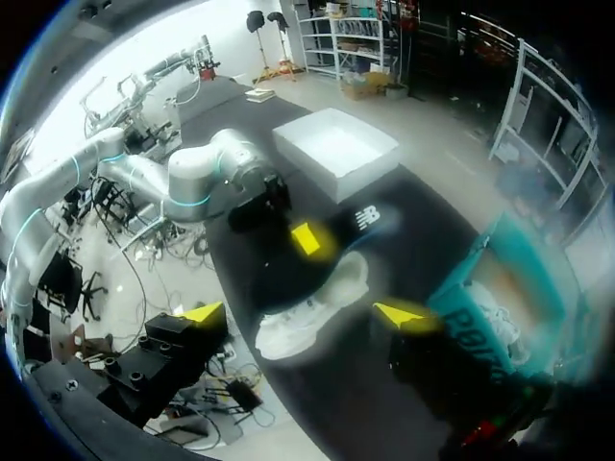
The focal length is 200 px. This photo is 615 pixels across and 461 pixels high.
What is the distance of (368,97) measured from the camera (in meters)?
2.566

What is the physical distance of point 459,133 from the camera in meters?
1.928

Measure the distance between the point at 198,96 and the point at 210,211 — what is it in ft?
6.852

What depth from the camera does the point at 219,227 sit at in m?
0.612

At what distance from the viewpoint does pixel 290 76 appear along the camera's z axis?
369.6 centimetres

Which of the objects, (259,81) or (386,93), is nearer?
(386,93)

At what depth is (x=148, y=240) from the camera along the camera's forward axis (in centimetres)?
163.7

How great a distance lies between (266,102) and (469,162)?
222.2 centimetres

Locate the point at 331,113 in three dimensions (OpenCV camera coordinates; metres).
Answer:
(0.124, -0.496, 0.739)

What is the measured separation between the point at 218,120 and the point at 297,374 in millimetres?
1384

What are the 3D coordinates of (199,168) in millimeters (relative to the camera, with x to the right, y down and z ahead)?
(-202, -127, 353)

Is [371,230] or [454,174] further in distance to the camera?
[454,174]

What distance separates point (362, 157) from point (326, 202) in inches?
9.33

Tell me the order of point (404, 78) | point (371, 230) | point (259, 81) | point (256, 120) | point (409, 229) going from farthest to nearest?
point (259, 81)
point (404, 78)
point (256, 120)
point (409, 229)
point (371, 230)

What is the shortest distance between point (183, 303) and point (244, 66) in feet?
15.459

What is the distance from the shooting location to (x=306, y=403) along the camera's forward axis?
324 mm

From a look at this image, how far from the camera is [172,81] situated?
244.5 cm

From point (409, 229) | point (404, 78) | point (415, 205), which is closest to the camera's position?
point (409, 229)

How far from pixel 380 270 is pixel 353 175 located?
0.263m

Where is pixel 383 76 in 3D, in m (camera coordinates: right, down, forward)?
(1.294, -2.453, 2.286)

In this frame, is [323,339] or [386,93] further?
[386,93]

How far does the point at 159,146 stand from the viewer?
226.8 centimetres

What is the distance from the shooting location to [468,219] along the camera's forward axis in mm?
1300
